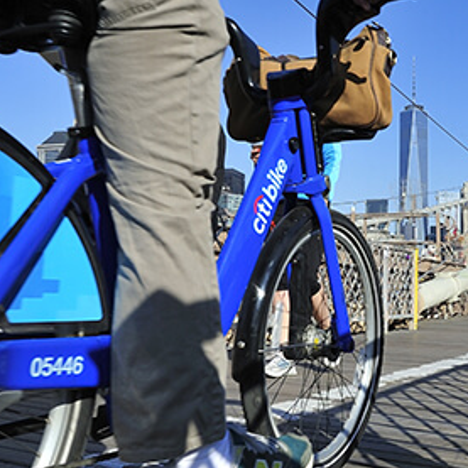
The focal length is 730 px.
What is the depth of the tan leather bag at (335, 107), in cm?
162.2
